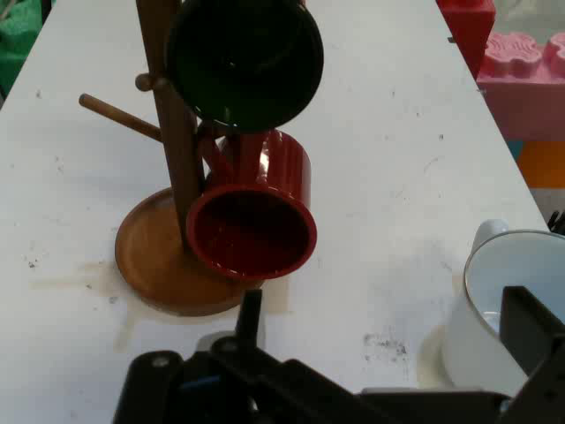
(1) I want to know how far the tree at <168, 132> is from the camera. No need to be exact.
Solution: 38 cm
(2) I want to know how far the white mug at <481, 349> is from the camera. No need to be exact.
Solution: 35 cm
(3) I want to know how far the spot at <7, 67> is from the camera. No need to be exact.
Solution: 92 cm
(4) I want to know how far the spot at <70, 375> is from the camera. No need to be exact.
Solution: 42 cm
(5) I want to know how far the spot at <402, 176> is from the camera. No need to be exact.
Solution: 58 cm
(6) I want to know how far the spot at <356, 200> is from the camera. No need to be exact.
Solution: 55 cm
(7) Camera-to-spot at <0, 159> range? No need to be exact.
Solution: 60 cm
